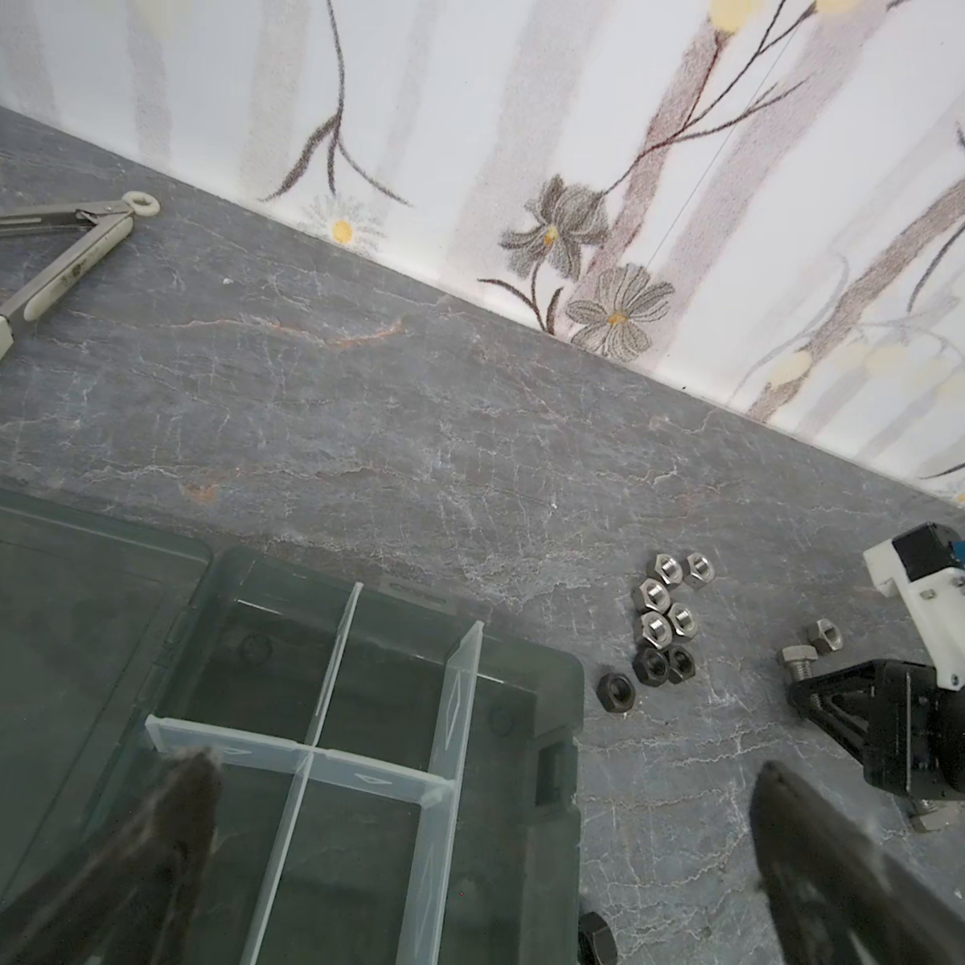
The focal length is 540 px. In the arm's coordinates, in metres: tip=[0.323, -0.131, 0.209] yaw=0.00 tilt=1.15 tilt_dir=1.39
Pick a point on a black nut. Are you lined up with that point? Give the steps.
Black nut: at (615, 688)
Where the gripper would land if lowered vertically: (305, 867)
Gap right in the image ~ 0.179 m
Gap up in the image ~ 0.091 m
Image right, in the arm's axes = (cos(yaw), sin(yaw)) = (cos(0.00), sin(0.00)) = (1.000, 0.000)
Image up, in the arm's axes = (-sin(yaw), cos(yaw)) = (0.000, 1.000)
Move = gap right * image right + gap up * image up = 0.179 * (1.000, 0.000) + 0.091 * (0.000, 1.000) = (0.179, 0.091) m
Target = tip + move = (0.323, -0.131) + (0.179, 0.091) = (0.502, -0.040) m
Length of the move = sqrt(0.179**2 + 0.091**2) = 0.201 m
Lined up (within 0.02 m)? 0.201 >= 0.02, so no
